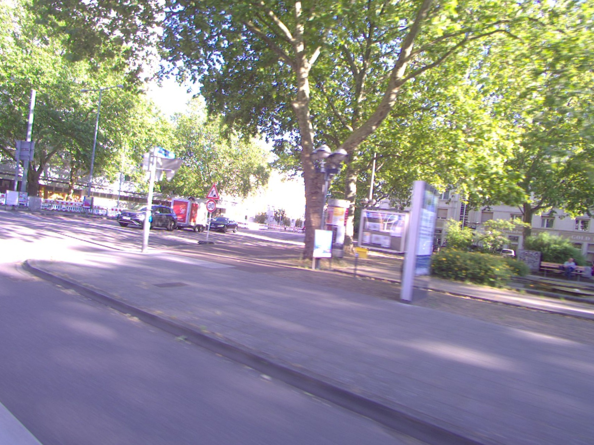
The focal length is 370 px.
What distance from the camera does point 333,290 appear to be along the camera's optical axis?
7982mm

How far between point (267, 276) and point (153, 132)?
43.4m

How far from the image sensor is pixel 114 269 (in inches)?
309

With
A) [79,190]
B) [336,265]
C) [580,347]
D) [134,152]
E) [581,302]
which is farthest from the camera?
[79,190]

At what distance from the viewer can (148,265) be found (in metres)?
9.00

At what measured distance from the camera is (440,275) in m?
12.5

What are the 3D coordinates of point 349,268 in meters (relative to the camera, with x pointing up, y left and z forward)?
(-1.54, -1.84, 12.58)

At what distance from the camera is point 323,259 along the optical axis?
13.7 m

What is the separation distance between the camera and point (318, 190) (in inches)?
566

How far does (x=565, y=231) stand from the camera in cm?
4868

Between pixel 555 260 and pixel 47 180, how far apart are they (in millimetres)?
60330

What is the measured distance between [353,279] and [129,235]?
1225 centimetres

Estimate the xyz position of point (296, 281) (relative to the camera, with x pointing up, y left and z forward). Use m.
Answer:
(-1.34, 0.01, 8.55)

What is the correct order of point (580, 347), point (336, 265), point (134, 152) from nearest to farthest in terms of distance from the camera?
point (580, 347) < point (336, 265) < point (134, 152)

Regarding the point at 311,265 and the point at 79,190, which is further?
the point at 79,190

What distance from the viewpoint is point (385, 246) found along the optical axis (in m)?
10.2

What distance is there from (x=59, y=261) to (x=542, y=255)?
24.3 m

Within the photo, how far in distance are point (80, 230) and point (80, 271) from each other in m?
11.0

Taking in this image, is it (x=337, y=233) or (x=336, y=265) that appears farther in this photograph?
(x=337, y=233)

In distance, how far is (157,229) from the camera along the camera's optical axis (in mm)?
25448

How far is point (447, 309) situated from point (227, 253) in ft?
31.3

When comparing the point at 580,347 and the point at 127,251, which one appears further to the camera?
the point at 127,251

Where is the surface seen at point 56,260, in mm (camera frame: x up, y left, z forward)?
(-800, 5245, 8108)
